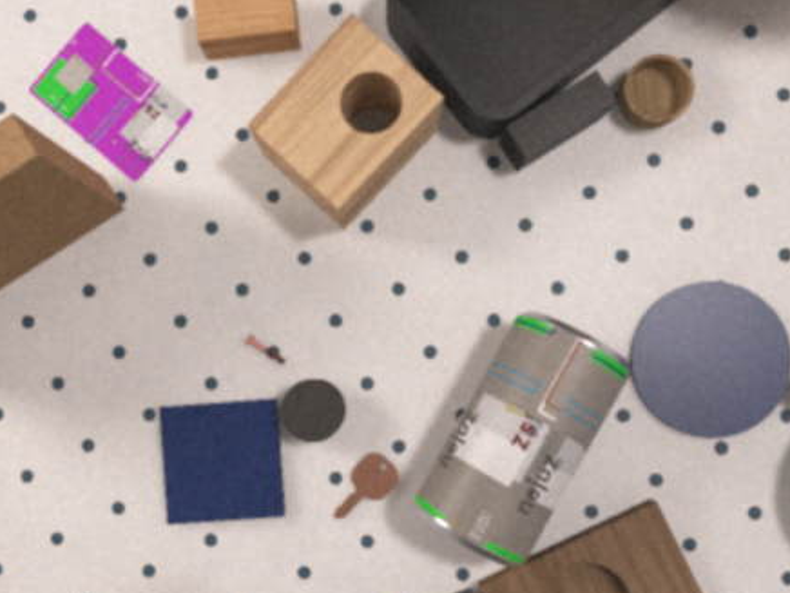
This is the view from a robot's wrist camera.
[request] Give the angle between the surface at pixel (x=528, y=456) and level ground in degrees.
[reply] 3°
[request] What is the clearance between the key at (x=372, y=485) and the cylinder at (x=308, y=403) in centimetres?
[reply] 2.1 cm
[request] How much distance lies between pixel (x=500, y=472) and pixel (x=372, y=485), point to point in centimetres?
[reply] 9.1 cm
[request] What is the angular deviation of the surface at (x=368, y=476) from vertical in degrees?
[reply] 90°
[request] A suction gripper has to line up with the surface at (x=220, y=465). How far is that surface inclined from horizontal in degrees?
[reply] 0°
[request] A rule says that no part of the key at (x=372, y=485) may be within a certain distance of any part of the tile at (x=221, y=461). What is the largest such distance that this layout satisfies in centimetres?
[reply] 2.8 cm
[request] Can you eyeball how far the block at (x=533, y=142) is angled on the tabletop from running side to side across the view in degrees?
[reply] 32°
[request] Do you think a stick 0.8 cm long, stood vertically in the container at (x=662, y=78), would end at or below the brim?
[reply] yes
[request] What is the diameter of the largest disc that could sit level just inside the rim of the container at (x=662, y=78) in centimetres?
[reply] 3.3 cm
